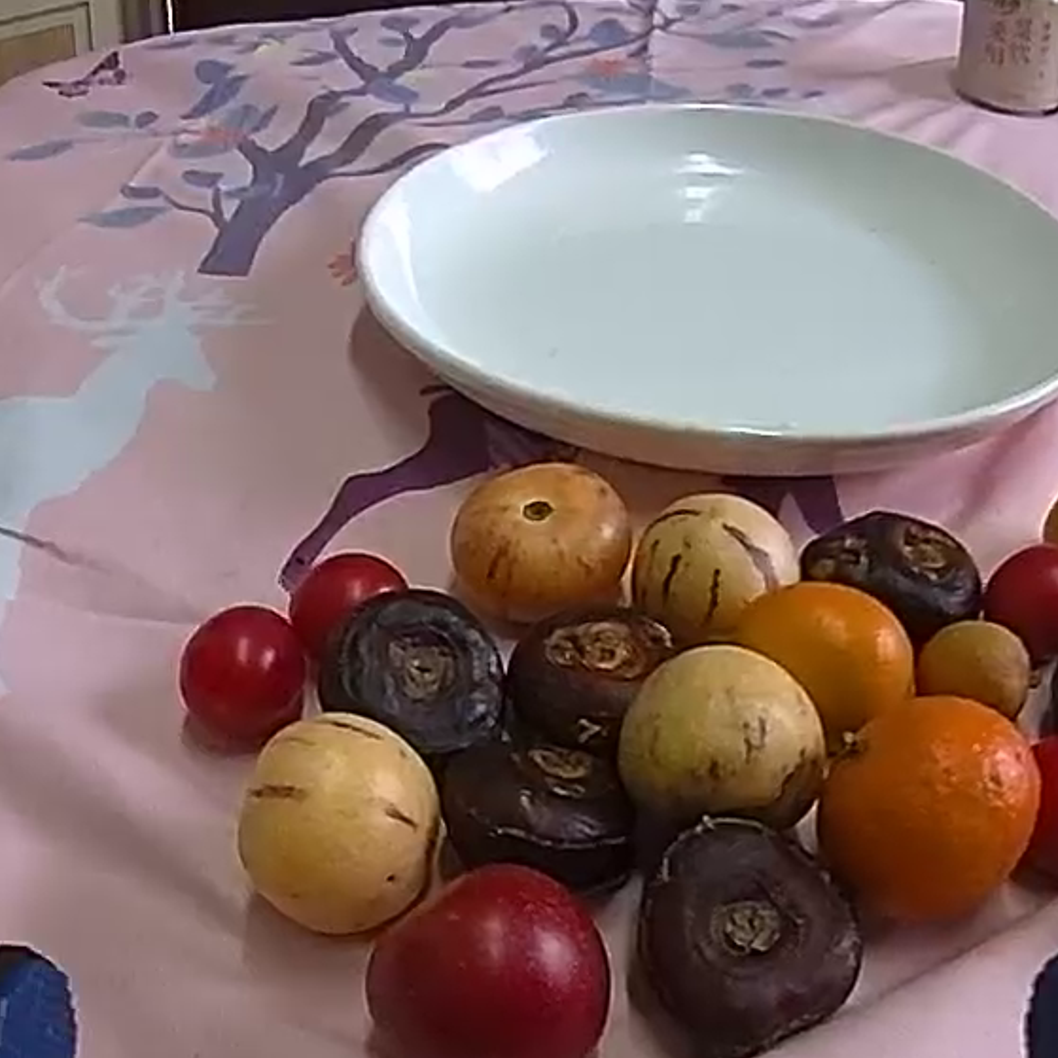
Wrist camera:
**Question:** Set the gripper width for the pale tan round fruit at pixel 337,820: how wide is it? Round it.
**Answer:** 4 cm

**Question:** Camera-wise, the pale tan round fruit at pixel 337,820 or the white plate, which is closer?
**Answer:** the pale tan round fruit

